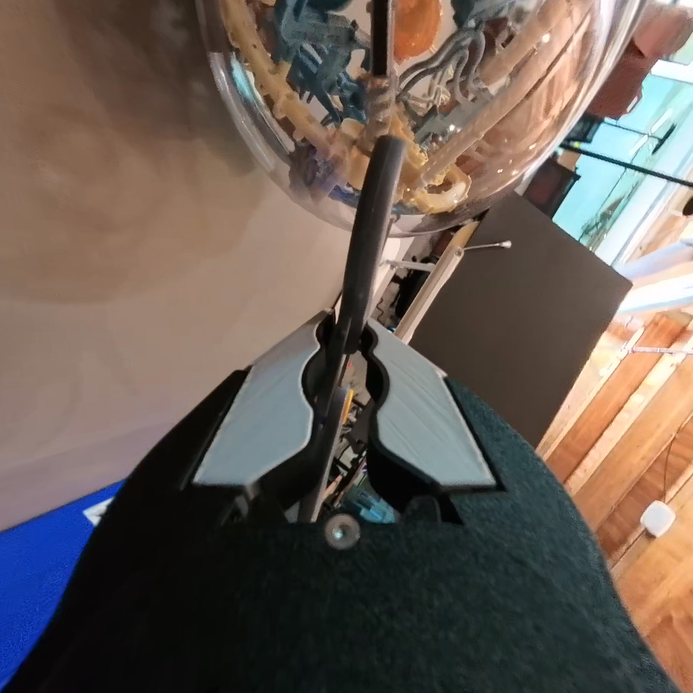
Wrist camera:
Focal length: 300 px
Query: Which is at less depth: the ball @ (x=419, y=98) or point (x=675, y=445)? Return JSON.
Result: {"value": "ball @ (x=419, y=98)"}
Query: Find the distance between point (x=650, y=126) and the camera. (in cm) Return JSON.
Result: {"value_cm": 444.8}
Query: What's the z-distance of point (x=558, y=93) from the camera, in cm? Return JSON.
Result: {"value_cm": 12.6}
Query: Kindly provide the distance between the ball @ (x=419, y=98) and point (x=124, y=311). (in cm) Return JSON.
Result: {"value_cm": 22.9}
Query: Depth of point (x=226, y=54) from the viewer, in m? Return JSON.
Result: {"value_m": 0.131}
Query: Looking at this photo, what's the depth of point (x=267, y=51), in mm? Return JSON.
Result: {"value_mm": 121}
